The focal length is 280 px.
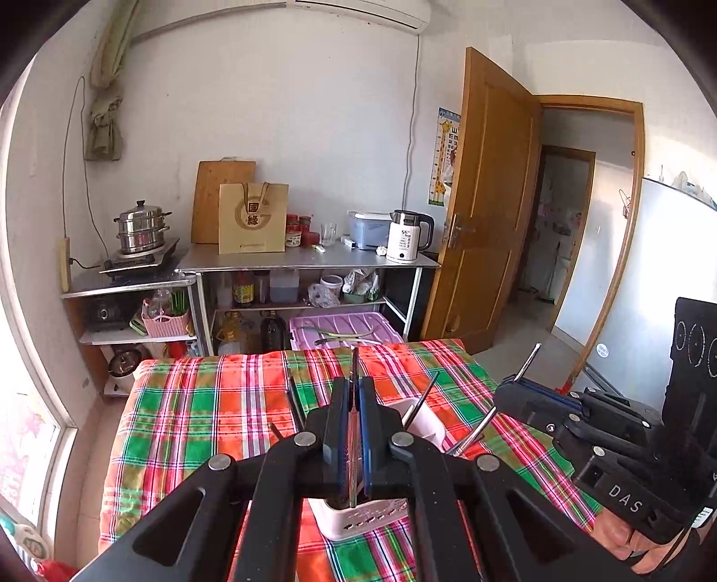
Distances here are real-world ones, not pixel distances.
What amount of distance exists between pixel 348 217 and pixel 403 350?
110.0 centimetres

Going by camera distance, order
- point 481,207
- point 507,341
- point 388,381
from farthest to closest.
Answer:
point 507,341
point 481,207
point 388,381

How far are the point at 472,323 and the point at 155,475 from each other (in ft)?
6.025

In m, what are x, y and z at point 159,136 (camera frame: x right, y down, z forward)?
(-1.024, -0.926, 0.938)

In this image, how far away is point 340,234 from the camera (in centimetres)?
155.2

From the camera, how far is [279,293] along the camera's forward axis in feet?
4.765

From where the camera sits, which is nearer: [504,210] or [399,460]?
[399,460]

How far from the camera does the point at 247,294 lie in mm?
1384

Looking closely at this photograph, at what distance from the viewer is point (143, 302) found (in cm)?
96.7

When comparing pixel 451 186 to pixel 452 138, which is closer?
pixel 451 186

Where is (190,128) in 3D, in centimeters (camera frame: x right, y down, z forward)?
(-85.7, -96.3, 99.3)

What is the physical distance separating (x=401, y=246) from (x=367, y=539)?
1154 mm

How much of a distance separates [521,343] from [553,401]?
8.259 feet

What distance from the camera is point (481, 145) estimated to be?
1.112 meters

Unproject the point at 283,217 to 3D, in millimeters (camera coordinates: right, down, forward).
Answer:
(-327, -438, 1171)

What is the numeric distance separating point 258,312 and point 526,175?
1.888 metres

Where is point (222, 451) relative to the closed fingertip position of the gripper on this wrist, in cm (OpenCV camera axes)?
(-20.1, 17.3, 21.4)

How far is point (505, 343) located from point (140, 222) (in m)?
2.672

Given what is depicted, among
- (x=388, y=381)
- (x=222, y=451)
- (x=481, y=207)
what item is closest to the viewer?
(x=222, y=451)

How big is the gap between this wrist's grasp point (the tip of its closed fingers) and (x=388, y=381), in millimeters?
437

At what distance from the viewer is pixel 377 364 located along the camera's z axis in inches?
23.31

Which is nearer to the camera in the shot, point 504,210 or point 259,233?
point 259,233

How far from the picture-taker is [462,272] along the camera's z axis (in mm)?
1461

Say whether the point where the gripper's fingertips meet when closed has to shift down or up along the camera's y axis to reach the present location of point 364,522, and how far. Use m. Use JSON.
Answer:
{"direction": "down", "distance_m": 0.213}

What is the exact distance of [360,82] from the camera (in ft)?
3.785

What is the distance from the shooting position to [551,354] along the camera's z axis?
2.066 meters

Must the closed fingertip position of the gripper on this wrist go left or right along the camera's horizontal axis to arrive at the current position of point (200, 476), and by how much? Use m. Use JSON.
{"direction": "left", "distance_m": 0.043}
